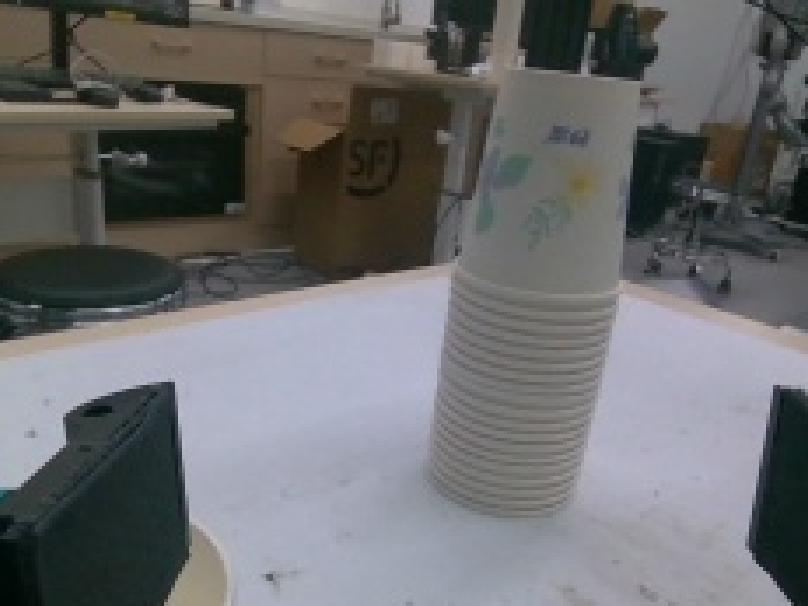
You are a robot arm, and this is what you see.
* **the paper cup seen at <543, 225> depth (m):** 0.29
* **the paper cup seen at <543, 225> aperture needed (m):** 0.06
